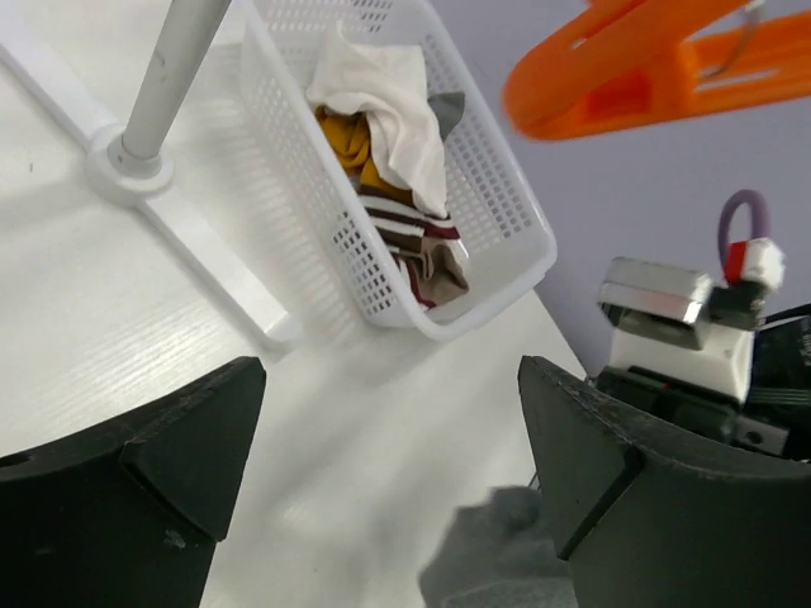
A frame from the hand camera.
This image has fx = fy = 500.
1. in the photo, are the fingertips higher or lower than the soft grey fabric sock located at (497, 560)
higher
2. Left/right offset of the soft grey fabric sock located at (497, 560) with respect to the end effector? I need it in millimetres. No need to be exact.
right by 46 millimeters
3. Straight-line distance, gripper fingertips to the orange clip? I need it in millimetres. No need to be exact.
~97 millimeters
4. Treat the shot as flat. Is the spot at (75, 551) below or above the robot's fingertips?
below
